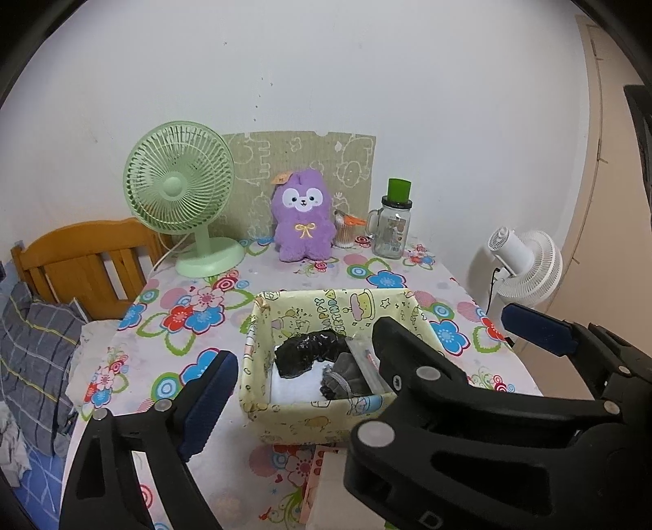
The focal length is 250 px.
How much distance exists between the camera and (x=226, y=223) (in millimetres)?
621

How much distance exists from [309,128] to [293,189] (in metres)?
0.166

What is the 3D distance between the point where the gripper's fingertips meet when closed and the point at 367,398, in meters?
0.083

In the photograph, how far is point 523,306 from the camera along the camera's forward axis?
0.120m

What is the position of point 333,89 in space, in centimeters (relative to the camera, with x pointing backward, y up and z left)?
(-47.0, 47.0, -1.2)

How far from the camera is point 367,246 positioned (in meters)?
0.641

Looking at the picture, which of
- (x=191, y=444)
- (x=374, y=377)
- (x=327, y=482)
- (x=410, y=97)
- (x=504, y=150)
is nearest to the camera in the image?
(x=191, y=444)

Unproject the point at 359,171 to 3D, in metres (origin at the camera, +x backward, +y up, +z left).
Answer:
(-0.602, 0.295, -0.079)

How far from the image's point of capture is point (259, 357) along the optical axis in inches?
9.46

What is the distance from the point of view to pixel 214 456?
0.680ft

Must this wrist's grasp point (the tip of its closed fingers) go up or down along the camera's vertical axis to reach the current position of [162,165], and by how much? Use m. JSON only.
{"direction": "up", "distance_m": 0.232}

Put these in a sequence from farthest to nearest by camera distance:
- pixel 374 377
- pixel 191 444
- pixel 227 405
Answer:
pixel 227 405, pixel 374 377, pixel 191 444

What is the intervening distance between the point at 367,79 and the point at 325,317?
1.892 feet

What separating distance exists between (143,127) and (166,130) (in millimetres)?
289

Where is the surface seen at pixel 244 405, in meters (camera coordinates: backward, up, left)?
(-0.173, -0.095, 0.066)

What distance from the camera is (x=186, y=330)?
36.3cm

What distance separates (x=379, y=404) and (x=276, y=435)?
9.9 centimetres

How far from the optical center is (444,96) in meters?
0.494

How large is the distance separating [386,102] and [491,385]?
2.145 ft

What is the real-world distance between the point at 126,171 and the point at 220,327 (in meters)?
0.332

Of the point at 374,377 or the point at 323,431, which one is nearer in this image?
the point at 323,431

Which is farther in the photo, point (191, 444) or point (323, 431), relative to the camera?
point (323, 431)

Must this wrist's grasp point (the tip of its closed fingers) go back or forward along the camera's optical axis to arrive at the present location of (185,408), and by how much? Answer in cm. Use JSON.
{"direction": "back", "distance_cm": 6.3}

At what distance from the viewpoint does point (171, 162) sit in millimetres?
317

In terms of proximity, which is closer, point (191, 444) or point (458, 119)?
point (191, 444)

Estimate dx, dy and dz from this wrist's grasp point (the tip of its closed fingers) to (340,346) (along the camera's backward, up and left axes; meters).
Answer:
(-0.175, -0.042, -0.015)

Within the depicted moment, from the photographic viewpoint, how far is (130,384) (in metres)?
0.257
